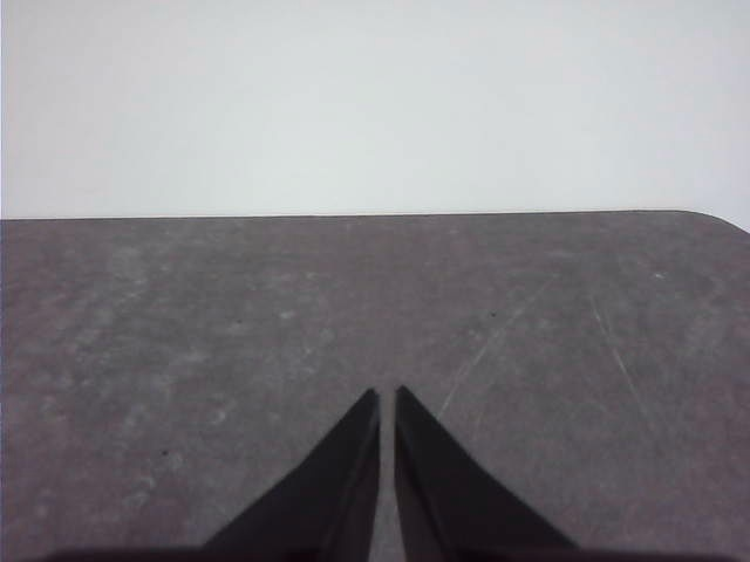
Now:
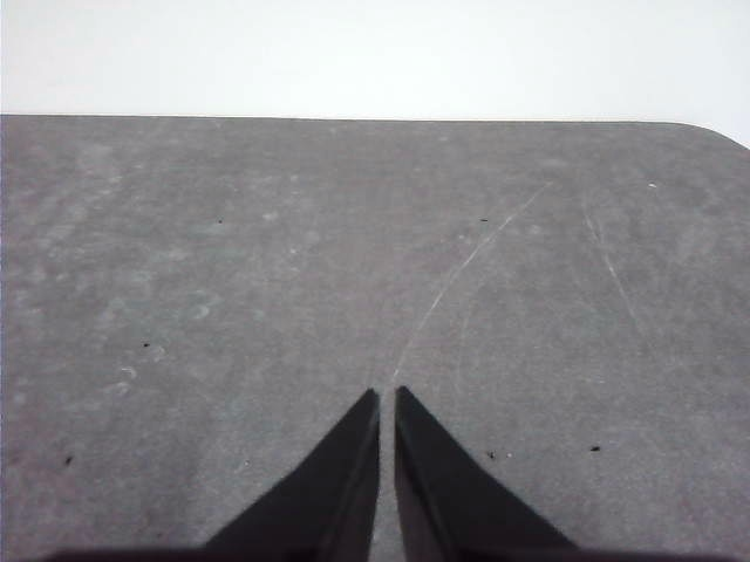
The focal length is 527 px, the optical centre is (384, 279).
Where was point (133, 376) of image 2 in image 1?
[151, 486]
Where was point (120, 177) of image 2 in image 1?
[146, 279]
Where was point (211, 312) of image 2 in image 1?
[228, 416]
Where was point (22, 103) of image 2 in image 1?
[58, 208]
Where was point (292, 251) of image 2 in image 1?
[307, 350]
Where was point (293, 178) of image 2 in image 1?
[309, 276]
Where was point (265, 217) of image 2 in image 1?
[282, 316]
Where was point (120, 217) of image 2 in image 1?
[145, 319]
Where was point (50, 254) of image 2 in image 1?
[78, 359]
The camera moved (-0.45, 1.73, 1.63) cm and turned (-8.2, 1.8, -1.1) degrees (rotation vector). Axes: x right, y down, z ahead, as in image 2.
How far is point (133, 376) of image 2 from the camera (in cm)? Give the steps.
Match in image 1: (151, 486)
Lens distortion: small
Without the rotation = (151, 486) rotated by (8.2, -1.8, 1.1) degrees = (139, 401)
Disparity in y = 401 - 376 = 25 px
Pixels from centre = 401 - 279 = 122 px
Depth = (focal length * move down - pixels from centre * move ahead) / disparity = (527 * 1.73 - 122 * 1.63) / 25 = (911.71 - 198.86) / 25 = 712.85 / 25 = 28.5 cm
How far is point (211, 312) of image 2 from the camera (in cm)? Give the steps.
Match in image 1: (228, 416)
Lens distortion: small
Without the rotation = (228, 416) rotated by (8.2, -1.8, 1.1) degrees = (212, 336)
Disparity in y = 336 - 312 = 24 px
Pixels from centre = 336 - 279 = 57 px
Depth = (focal length * move down - pixels from centre * move ahead) / disparity = (527 * 1.73 - 57 * 1.63) / 24 = (911.71 - 92.91) / 24 = 818.8 / 24 = 34.1 cm
